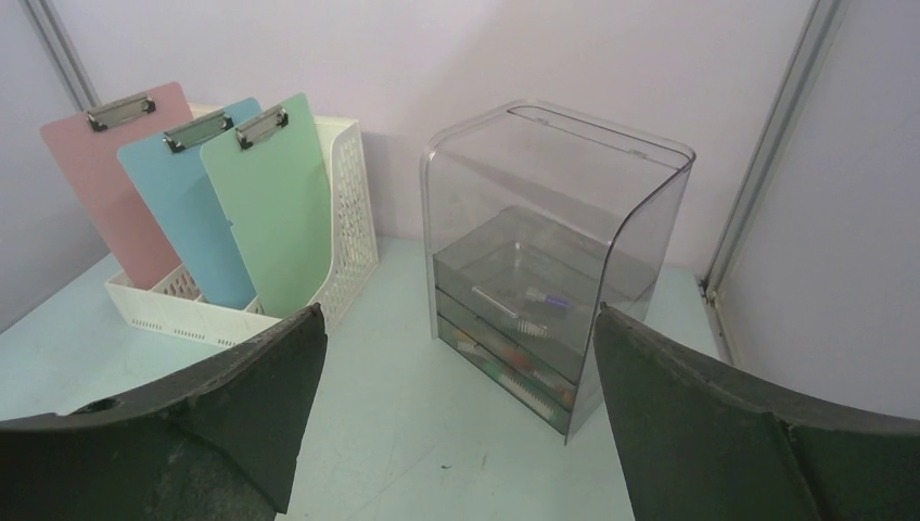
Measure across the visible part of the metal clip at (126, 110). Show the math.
True size ~ 9.5 cm
Endpoints: (88, 123), (153, 101)
Size in pixels = sqrt((153 - 88)**2 + (123 - 101)**2) = 69 px
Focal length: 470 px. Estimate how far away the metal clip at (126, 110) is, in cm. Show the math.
Depth = focal length * true size / size in pixels = 470 * 9.5 / 69 = 64.7 cm
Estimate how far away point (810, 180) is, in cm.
59.7
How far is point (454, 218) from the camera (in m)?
0.549
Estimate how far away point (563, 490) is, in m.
0.533
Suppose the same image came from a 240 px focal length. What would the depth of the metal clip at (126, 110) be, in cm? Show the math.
Depth = focal length * true size / size in pixels = 240 * 9.5 / 69 = 33.0 cm
